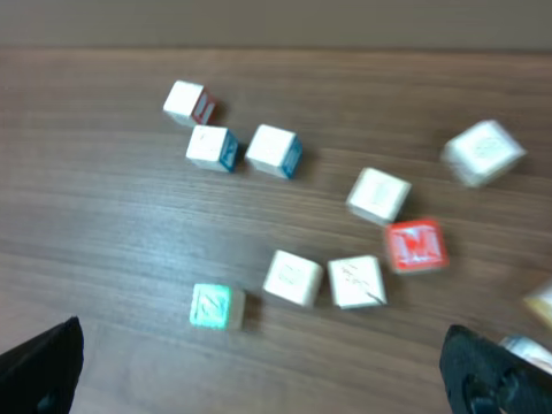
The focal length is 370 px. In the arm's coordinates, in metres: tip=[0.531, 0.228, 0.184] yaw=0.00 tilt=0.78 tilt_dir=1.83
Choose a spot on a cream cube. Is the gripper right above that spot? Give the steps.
Cream cube: at (294, 271)
Where the gripper would land: (328, 333)
Gap right in the picture ~ -0.019 m
Gap up in the picture ~ 0.041 m
Picture right, in the arm's axes = (cos(yaw), sin(yaw)) = (cos(0.00), sin(0.00)) = (1.000, 0.000)
Picture up, in the arm's axes = (-sin(yaw), cos(yaw)) = (0.000, 1.000)
Move = gap right * picture right + gap up * picture up = -0.019 * (1.000, 0.000) + 0.041 * (0.000, 1.000) = (-0.019, 0.041) m
New position = tip + move = (0.531, 0.228) + (-0.019, 0.041) = (0.512, 0.269) m
Length of the move = sqrt((-0.019)**2 + 0.041**2) = 0.045 m
Lined up (within 0.02 m)? 0.045 >= 0.02, so no
